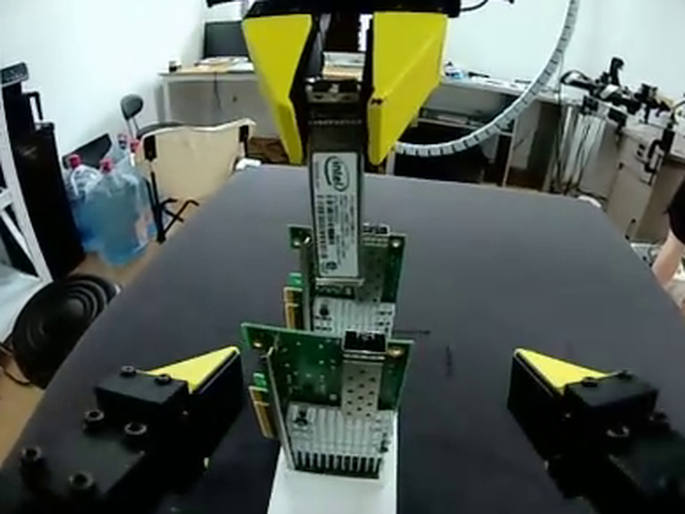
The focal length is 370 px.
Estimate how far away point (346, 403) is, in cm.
14.2
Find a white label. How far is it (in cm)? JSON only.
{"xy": [335, 168], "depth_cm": 9.0}
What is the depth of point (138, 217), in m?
1.513
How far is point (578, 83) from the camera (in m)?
1.988
